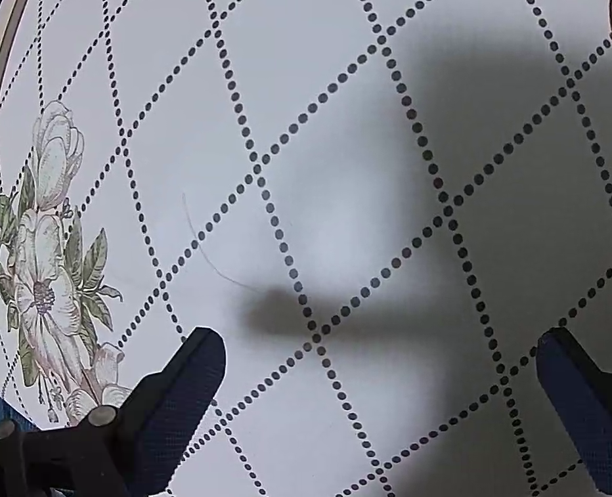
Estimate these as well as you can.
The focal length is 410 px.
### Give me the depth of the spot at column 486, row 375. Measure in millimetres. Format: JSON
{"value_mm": 128}

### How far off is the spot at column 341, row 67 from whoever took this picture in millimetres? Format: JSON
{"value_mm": 130}

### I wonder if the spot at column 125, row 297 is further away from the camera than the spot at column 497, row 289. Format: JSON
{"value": true}

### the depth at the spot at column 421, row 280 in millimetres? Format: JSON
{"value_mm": 131}

